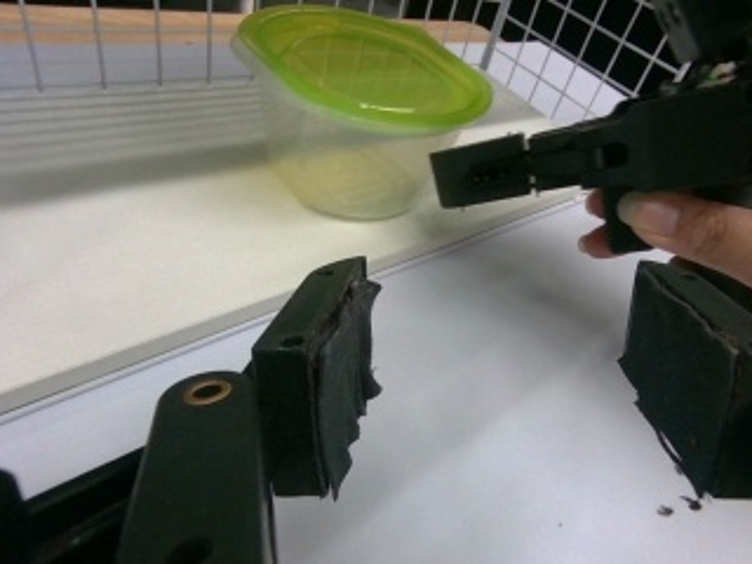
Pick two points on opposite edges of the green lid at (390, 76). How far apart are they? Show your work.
True size ≈ 10.5 cm
Edges: (237, 38), (490, 101)
Size in the image = √((490 - 237)² + (101 - 38)²) = 261 px
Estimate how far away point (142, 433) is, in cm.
15.7
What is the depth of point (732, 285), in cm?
19.0
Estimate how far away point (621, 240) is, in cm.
20.3
